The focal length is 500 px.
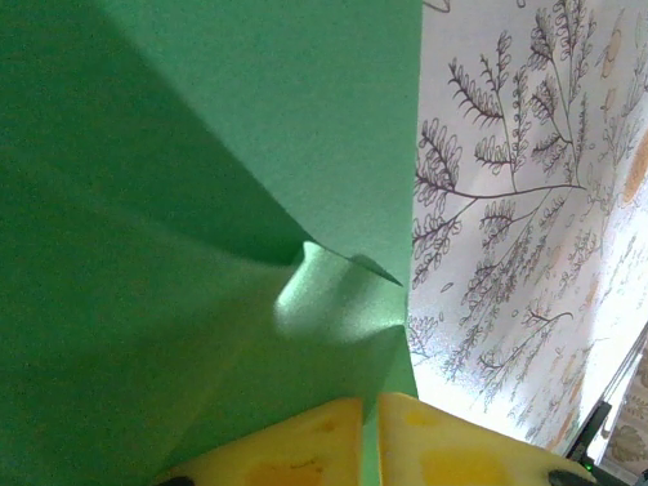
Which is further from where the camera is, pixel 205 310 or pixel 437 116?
pixel 437 116

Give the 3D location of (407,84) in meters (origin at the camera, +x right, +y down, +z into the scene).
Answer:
(0.013, -0.024, 0.076)

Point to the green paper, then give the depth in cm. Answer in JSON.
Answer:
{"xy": [138, 183], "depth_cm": 5.0}

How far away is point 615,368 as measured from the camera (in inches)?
18.10

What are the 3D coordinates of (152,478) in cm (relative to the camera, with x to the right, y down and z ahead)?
(-2.2, 3.0, 6.6)

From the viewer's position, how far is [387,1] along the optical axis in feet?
0.219

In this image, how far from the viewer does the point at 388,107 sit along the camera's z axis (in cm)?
7.4

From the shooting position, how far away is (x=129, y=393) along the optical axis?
0.192 ft

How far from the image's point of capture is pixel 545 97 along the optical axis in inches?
4.59

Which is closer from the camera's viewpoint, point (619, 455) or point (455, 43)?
point (455, 43)

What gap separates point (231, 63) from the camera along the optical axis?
0.053 m

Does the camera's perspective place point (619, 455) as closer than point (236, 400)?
No

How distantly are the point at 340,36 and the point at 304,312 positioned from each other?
3.9 centimetres

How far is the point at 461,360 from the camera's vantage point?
137mm

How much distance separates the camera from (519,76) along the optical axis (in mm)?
103

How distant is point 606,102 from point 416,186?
0.103m

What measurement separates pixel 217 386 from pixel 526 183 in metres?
0.095

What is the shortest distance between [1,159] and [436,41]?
0.202 feet
